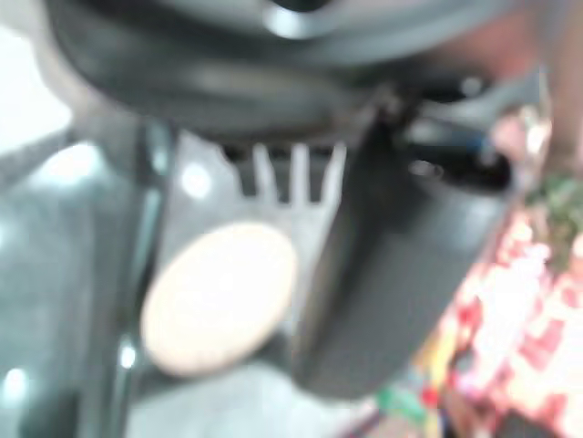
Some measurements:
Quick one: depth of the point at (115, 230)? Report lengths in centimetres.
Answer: ~19.2 cm
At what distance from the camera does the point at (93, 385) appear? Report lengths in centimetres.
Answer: ~20.6 cm
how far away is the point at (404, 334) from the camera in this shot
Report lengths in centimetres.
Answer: ~6.7 cm
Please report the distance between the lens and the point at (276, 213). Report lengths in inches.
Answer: ~11.0 in
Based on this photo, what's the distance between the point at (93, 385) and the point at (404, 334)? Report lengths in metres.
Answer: ~0.247 m
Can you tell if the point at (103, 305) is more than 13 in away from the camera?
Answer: No
